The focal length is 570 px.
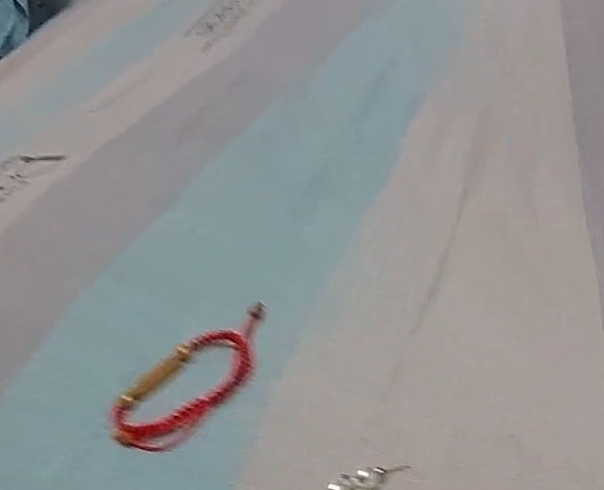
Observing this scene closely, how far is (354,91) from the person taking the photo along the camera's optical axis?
1.882 feet

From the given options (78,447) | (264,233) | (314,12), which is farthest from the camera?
(314,12)

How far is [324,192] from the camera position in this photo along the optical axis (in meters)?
0.403

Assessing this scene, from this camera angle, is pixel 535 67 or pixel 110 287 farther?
pixel 535 67

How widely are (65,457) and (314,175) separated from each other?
0.272 meters

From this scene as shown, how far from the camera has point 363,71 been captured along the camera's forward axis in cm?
62.2

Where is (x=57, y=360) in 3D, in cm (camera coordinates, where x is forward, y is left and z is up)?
(28.7, 13.4, -5.6)

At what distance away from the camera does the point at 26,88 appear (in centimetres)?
78.6

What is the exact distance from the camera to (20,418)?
25.6cm

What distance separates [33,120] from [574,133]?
0.618 metres

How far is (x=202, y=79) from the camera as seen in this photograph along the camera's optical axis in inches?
26.44

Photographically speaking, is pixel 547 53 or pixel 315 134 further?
pixel 547 53

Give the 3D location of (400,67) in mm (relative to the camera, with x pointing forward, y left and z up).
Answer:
(622, -106, 205)

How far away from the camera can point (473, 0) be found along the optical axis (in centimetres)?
82.0

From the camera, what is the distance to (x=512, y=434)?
21.3cm

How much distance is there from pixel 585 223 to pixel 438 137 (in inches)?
6.33

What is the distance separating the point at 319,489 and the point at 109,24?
980 mm

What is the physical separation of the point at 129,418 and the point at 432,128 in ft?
1.168

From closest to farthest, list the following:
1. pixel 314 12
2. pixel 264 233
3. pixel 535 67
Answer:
1. pixel 264 233
2. pixel 535 67
3. pixel 314 12

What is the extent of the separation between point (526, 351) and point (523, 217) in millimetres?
133

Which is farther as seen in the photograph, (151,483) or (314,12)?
(314,12)

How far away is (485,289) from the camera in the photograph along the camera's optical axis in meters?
0.295

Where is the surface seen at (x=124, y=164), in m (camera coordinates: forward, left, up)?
(0.499, 0.160, 0.078)
